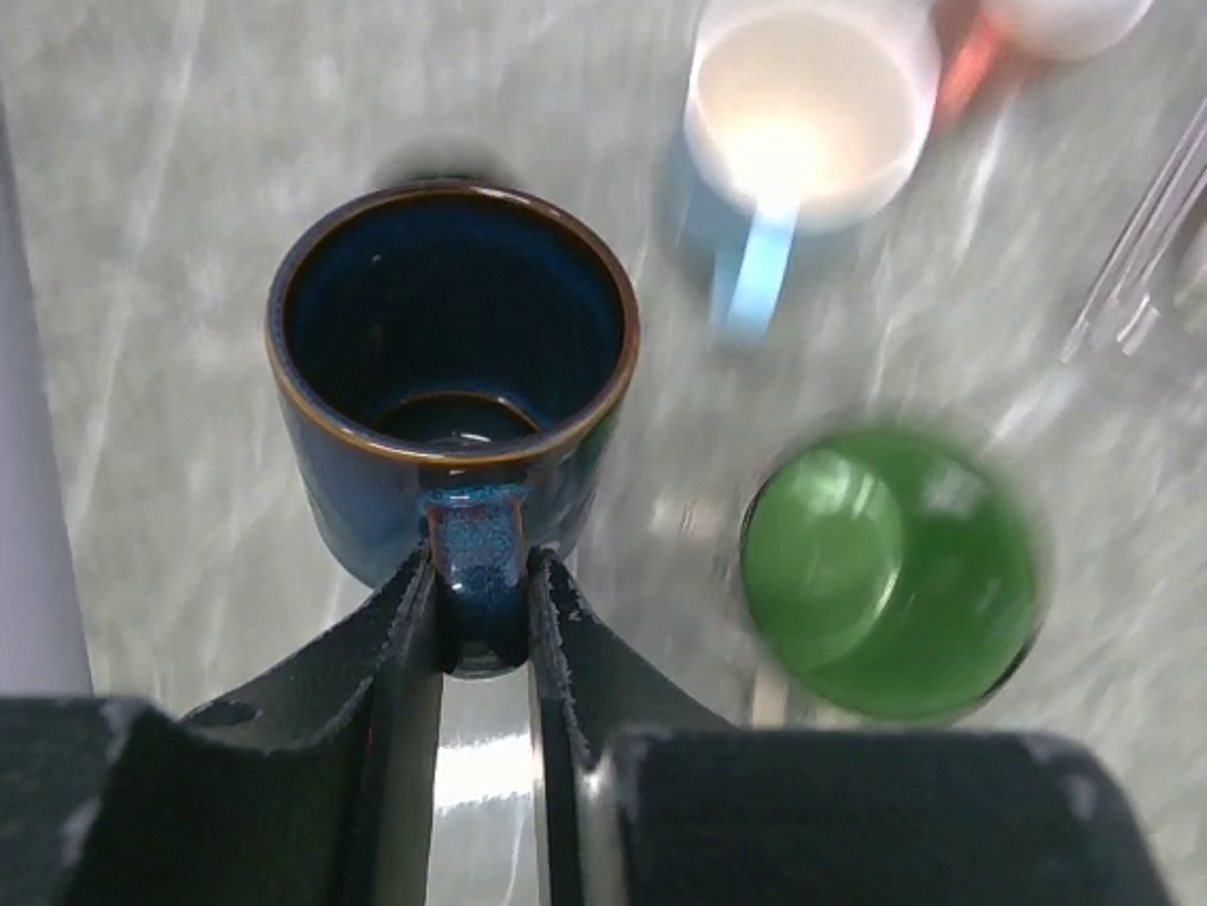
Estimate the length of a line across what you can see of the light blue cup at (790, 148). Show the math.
True size ≈ 7.9 cm
Endpoints: (681, 123), (908, 175)
Apparent size = √((908 - 681)² + (175 - 123)²) = 233 px
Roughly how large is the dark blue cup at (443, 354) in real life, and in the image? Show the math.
True size ≈ 8.4 cm
Endpoints: (369, 585), (498, 187)
Apparent size = √((498 - 369)² + (585 - 187)²) = 418 px
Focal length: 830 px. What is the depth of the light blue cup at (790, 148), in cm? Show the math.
Depth = focal length · true size / apparent size = 830 · 7.9 / 233 = 28.1 cm
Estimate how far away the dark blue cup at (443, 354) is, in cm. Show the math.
Depth = focal length · true size / apparent size = 830 · 8.4 / 418 = 16.7 cm
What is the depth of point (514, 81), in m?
0.398
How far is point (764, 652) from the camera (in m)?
0.278
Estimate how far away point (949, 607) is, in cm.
31.4
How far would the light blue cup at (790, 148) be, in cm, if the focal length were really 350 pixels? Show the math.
Depth = focal length · true size / apparent size = 350 · 7.9 / 233 = 11.9 cm
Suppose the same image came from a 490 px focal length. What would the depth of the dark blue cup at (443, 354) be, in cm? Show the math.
Depth = focal length · true size / apparent size = 490 · 8.4 / 418 = 9.8 cm
